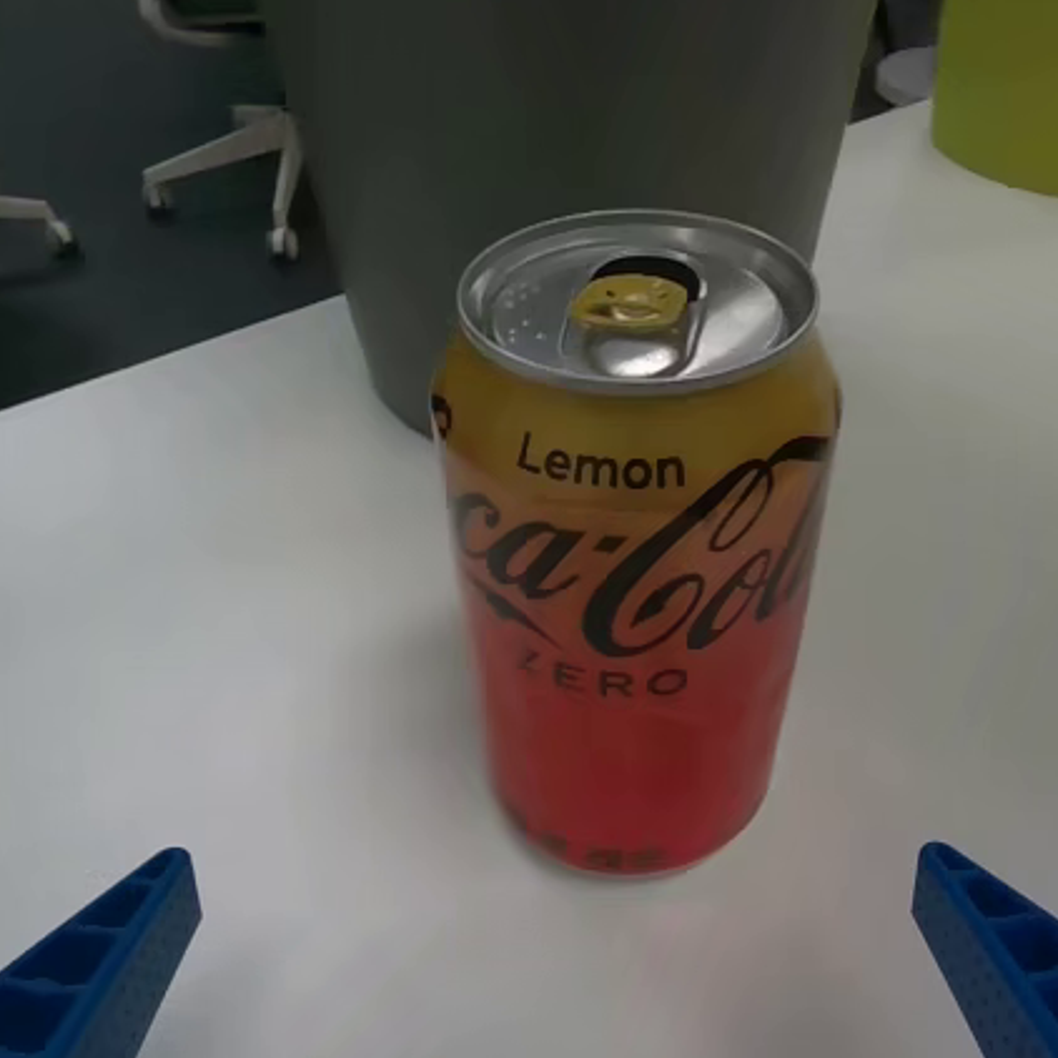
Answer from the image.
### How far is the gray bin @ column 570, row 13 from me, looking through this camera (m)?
0.216 m

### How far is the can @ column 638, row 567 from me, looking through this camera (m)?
0.141 m

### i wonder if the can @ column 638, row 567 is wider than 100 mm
no

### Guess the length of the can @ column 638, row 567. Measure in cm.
12.6 cm

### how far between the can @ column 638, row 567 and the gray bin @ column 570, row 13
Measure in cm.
14.6 cm

